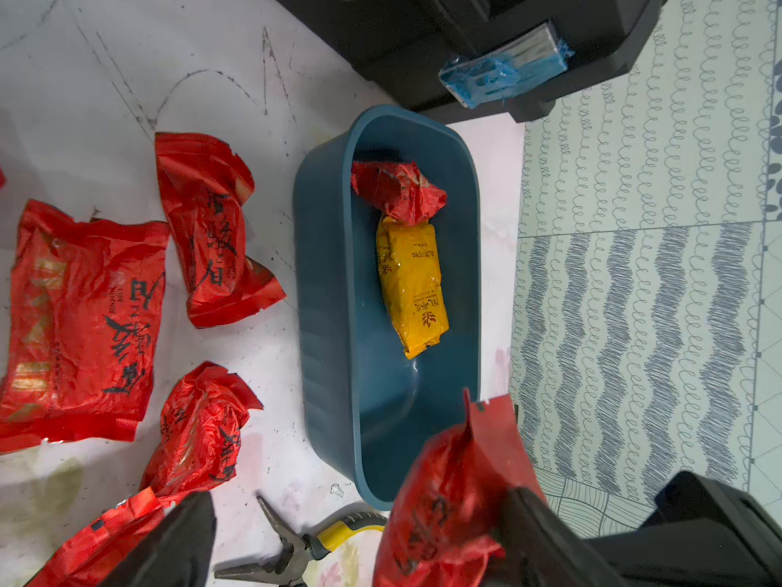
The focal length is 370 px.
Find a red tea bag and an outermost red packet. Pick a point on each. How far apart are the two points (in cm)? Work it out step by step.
Red tea bag: at (392, 186), depth ~ 25.9 cm
Outermost red packet: at (91, 269), depth ~ 15.3 cm
Gap across the image ~ 14.8 cm
Depth gap = 25.9 - 15.3 = 10.6 cm
Distance = sqrt(gap across the image**2 + depth gap**2) = sqrt(14.8**2 + 10.6**2) = 18.2 cm
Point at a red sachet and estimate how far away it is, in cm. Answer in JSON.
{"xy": [205, 177], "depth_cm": 18.0}
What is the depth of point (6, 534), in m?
0.16
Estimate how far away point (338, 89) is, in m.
0.28
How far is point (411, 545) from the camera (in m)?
0.10
